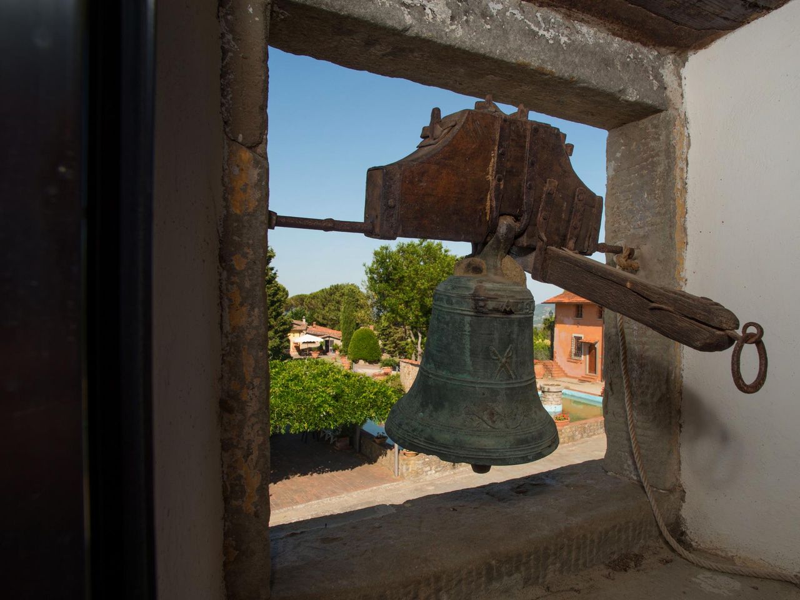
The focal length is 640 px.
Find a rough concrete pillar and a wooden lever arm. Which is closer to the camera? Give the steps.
Rough concrete pillar: at (660, 264), depth ≈ 184.0 cm
Wooden lever arm: at (639, 299), depth ≈ 135.6 cm
Depths: 135.6 < 184.0
Closer to the camera: wooden lever arm
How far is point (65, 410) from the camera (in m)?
0.520
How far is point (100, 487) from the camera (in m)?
0.542
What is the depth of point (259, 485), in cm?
128.8
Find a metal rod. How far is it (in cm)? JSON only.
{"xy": [370, 227], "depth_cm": 136.4}
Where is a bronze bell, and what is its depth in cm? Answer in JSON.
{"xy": [477, 377], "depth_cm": 135.4}
